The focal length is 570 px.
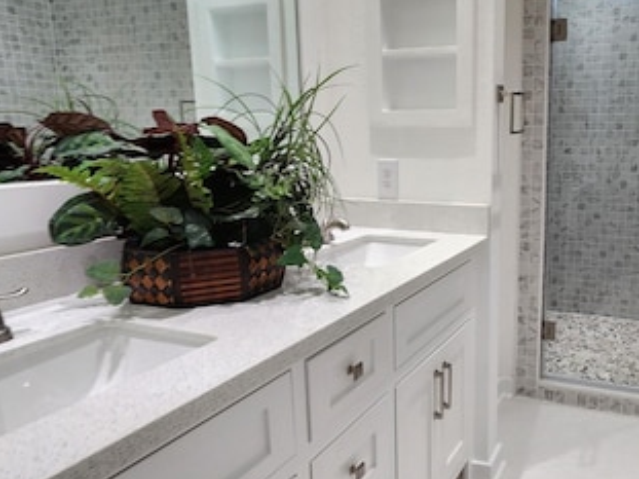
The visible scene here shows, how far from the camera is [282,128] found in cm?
123

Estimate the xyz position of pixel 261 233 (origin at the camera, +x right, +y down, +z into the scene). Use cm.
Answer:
(-10, -1, 119)

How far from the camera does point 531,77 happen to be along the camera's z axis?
2.19 m

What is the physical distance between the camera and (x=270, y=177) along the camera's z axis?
46.3 inches

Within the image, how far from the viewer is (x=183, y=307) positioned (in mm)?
1140

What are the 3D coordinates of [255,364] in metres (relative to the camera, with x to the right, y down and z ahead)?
(-0.08, 0.18, 0.84)

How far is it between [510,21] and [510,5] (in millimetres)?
59

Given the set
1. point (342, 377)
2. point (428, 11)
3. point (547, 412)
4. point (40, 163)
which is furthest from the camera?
point (547, 412)

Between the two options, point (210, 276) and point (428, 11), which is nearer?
point (210, 276)

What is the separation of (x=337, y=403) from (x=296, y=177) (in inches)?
18.0

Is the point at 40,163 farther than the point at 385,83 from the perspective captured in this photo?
No

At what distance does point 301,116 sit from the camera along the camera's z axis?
1238mm

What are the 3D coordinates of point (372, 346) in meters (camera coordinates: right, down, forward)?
(0.12, 0.22, 1.17)

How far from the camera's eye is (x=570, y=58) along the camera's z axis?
2.89 metres

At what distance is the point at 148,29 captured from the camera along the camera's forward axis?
1.51m

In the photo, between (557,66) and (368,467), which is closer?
(368,467)

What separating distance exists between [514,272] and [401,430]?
1.22 metres

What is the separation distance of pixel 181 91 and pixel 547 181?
5.12 ft

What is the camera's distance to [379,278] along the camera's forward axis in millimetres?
1269

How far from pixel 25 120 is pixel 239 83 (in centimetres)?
70

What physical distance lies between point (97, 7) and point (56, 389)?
2.67 feet

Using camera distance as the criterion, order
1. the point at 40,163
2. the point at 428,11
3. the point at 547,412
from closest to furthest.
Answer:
the point at 40,163
the point at 428,11
the point at 547,412

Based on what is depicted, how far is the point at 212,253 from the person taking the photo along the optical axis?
113cm
